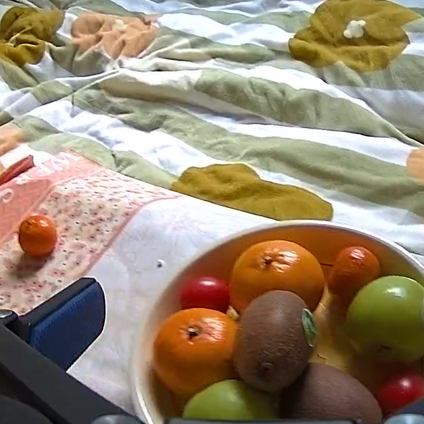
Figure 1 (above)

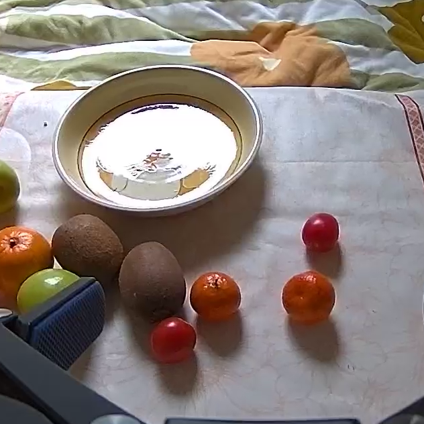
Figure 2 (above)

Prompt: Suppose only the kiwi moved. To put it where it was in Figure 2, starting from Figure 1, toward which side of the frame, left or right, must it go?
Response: left

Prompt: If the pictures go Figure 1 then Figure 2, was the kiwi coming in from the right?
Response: yes

